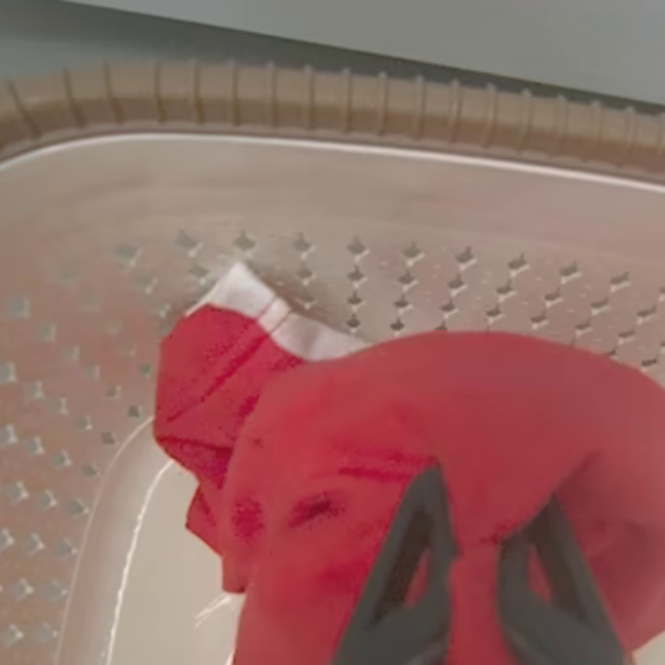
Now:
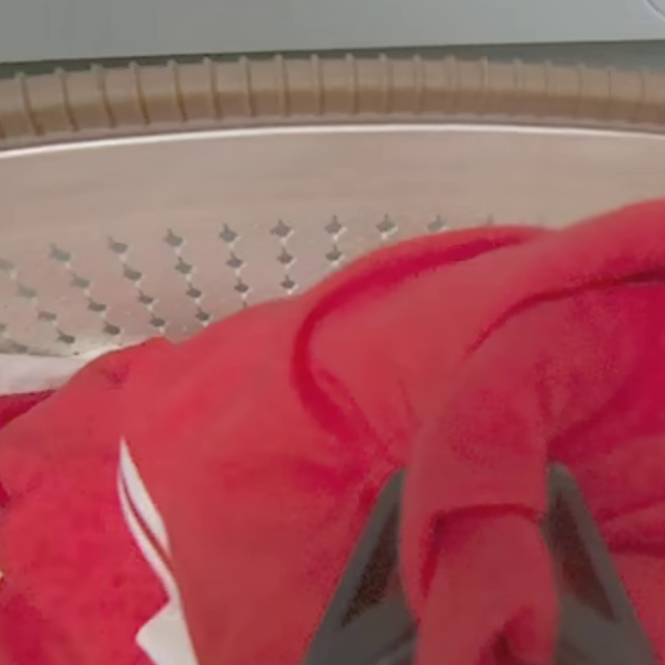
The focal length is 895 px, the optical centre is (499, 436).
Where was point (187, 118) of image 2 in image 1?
[558, 155]
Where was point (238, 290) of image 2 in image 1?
[502, 317]
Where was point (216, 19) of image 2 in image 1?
[515, 44]
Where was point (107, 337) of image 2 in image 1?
[356, 331]
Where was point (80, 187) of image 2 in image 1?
[422, 194]
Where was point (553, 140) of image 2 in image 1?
out of view
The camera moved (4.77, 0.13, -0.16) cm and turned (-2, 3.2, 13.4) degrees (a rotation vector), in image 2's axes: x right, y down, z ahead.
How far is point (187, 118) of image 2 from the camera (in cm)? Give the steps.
Same point in image 1: (558, 155)
Lens distortion: small
With the camera's turn undone = (558, 155) rotated by (2, -3.2, -13.4) degrees = (438, 120)
Disparity in x = 438 - 187 = 251 px
Pixels from centre = 438 - 499 = -61 px
Depth = (focal length · move right - pixels from centre · move ahead) / disparity = (895 · 4.77 - (-61) · (-0.16)) / 251 = (4269.15 - 9.76) / 251 = 4259.39 / 251 = 17.0 cm
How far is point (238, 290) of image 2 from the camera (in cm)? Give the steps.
Same point in image 1: (502, 317)
Lens distortion: small
With the camera's turn undone = (502, 317) rotated by (2, -3.2, -13.4) degrees = (421, 293)
Disparity in x = 421 - 238 = 183 px
Pixels from centre = 421 - 499 = -78 px
Depth = (focal length · move right - pixels from centre · move ahead) / disparity = (895 · 4.77 - (-78) · (-0.16)) / 183 = (4269.15 - 12.48) / 183 = 4256.67 / 183 = 23.3 cm
